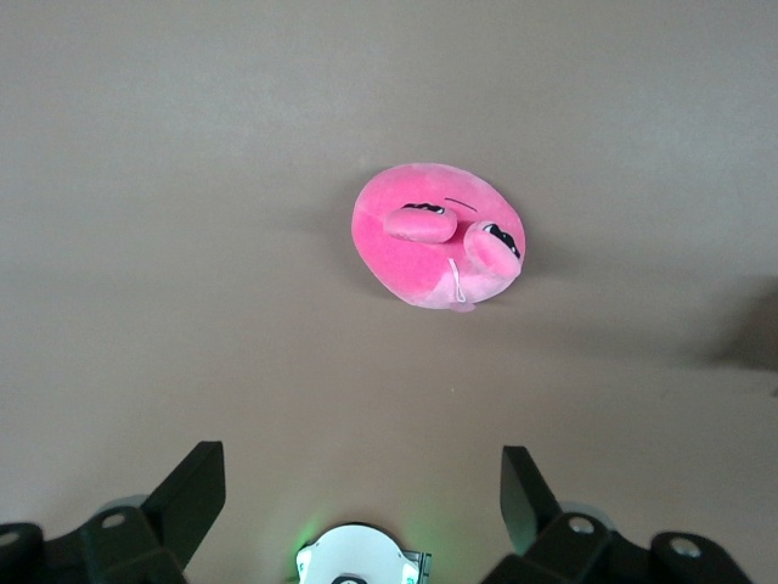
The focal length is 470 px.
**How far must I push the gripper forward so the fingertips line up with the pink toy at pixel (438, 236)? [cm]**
23.7

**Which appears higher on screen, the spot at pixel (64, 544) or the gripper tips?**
the gripper tips

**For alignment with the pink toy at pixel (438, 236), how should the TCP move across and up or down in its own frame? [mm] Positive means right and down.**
[+48, -92]

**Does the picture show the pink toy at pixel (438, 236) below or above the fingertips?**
above

